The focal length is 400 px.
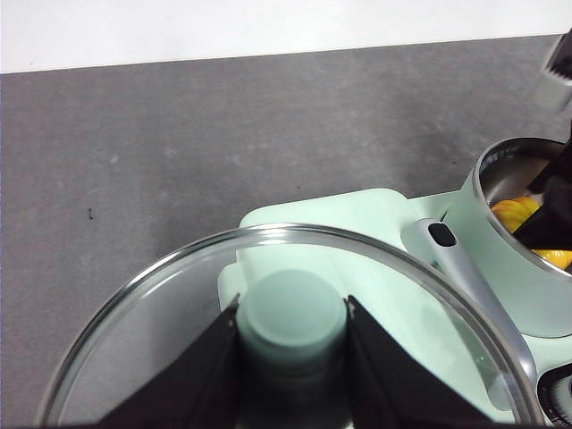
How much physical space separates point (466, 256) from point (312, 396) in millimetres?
234

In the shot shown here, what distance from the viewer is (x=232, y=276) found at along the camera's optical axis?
163mm

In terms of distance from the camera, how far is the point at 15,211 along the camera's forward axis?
1.386 ft

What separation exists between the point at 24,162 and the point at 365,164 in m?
0.406

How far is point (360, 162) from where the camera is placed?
1.735ft

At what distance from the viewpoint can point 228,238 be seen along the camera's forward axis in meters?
0.168

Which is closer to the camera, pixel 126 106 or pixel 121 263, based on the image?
pixel 121 263

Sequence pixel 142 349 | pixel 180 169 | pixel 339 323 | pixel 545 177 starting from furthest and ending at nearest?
pixel 180 169 → pixel 545 177 → pixel 142 349 → pixel 339 323

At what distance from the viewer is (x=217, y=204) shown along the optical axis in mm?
461

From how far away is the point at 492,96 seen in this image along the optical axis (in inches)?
25.74

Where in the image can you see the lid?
[179, 295]

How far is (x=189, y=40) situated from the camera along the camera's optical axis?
1.992 feet

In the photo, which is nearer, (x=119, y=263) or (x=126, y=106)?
(x=119, y=263)

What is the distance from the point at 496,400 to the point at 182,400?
11.1 cm

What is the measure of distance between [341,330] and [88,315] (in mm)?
334

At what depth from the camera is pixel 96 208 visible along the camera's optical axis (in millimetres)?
437

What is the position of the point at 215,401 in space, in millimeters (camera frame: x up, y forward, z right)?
(-38, 84, -16)

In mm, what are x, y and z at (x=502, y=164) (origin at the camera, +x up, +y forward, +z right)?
(46, 374, 192)
